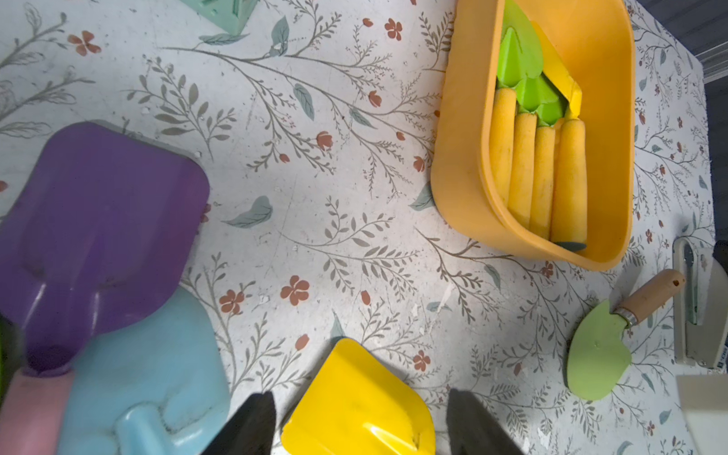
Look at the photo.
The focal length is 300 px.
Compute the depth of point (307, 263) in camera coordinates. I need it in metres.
roughly 0.186 m
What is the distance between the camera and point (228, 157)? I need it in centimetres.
roughly 17.3 cm
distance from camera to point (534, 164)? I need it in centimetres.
roughly 25.7 cm
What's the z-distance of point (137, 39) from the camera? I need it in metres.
roughly 0.159 m
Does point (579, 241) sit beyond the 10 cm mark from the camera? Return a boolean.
true
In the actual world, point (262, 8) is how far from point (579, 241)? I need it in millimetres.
roughly 272 mm
